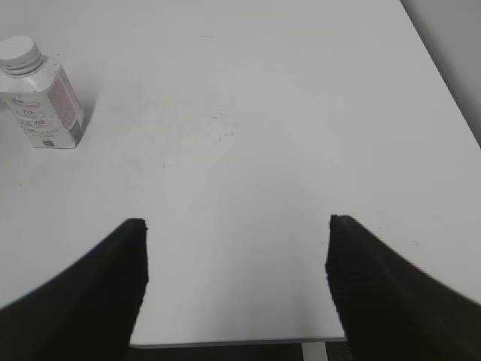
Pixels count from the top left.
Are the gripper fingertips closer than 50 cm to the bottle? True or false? true
